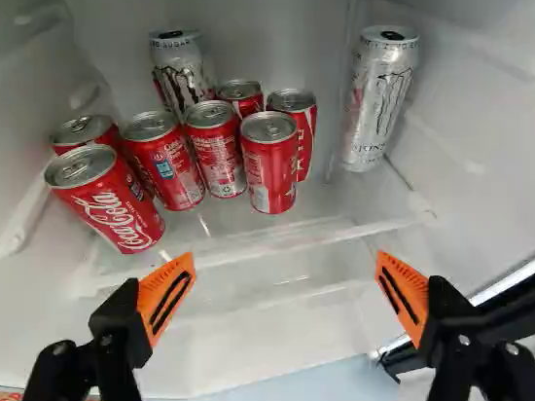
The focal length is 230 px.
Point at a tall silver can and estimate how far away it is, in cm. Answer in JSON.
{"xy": [386, 51], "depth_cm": 21.3}
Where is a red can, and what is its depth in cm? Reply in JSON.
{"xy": [267, 131], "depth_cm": 21.4}
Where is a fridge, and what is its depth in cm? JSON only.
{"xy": [475, 190], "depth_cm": 21.6}
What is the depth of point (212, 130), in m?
0.227
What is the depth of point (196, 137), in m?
0.232
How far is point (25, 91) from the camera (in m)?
0.202
